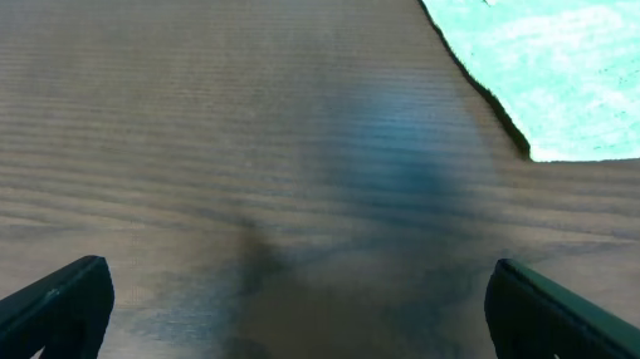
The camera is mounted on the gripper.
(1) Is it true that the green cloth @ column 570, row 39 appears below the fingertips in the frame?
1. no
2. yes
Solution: 1
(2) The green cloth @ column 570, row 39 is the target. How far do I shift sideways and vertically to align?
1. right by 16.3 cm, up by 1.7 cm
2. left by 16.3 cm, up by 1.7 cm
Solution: 1
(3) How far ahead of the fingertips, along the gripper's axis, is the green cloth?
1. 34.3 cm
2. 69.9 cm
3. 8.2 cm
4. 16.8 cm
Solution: 4
